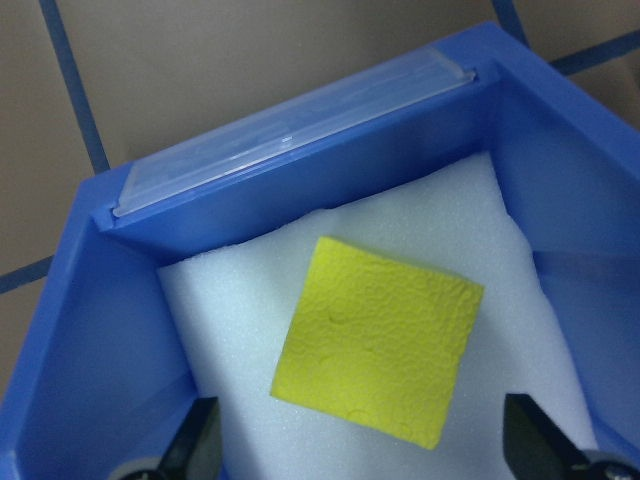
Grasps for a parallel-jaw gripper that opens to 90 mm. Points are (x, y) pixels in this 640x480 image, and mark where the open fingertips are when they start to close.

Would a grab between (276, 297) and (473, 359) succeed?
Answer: Yes

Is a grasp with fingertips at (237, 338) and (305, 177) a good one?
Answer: No

